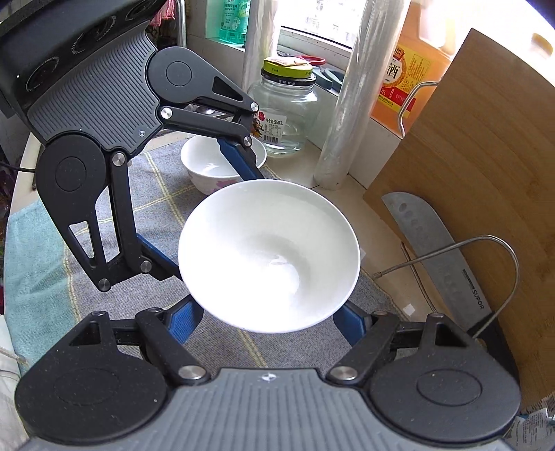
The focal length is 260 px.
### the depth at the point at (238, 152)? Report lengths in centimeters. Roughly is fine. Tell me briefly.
I'd estimate 17 cm.

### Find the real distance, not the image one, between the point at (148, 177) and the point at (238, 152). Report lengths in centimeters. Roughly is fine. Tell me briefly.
They're about 23 cm apart.

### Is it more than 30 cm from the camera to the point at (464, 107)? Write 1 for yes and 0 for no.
0

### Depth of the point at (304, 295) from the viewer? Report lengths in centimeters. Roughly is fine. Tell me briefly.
About 15 cm.

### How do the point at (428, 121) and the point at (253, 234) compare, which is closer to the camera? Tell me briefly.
The closer one is the point at (253, 234).

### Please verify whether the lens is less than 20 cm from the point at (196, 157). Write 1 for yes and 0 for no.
0

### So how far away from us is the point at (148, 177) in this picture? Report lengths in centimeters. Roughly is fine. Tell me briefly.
Around 33 cm.

